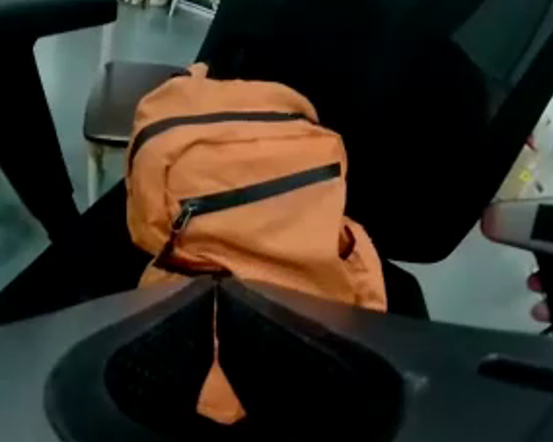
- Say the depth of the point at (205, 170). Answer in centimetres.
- 23 centimetres from the camera.
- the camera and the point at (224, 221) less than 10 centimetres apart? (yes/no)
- no
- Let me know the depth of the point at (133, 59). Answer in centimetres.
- Somewhere near 149 centimetres.
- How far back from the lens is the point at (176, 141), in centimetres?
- It's about 22 centimetres away.
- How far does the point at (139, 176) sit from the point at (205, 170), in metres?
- About 0.05 metres apart.
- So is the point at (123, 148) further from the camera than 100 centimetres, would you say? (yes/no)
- no
